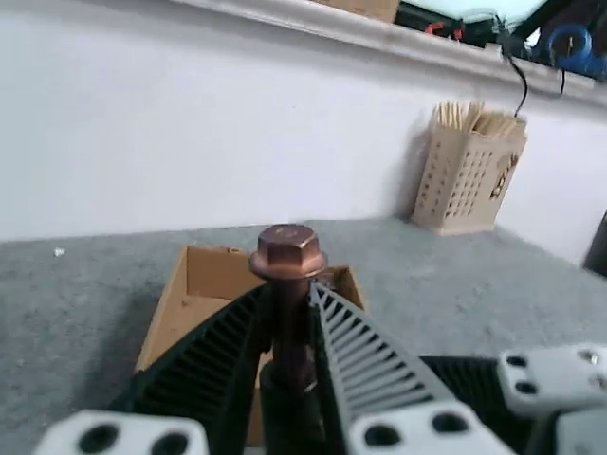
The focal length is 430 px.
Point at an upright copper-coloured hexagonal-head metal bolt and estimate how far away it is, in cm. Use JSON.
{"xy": [286, 253], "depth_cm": 10.6}
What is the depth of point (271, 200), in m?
0.555
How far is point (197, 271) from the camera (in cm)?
37.5
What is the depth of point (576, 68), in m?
0.722
